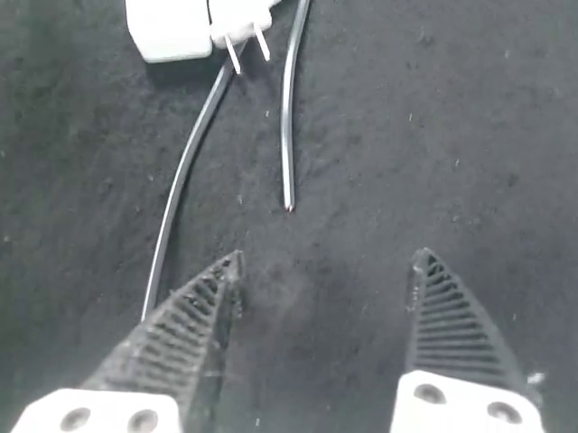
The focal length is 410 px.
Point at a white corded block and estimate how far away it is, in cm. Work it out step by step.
Position in the image: (169, 31)
Opposite edges: (130, 32), (210, 25)
Size in the image = sqrt((210 - 130)^2 + (32 - 25)^2) = 80 px
Actual size: about 3.0 cm
Distance from the camera = focal length * actual size / size in the image = 410 * 3.0 / 80 = 15.4 cm
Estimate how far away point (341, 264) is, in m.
0.166
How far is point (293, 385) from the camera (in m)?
0.156
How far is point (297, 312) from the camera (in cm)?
16.1
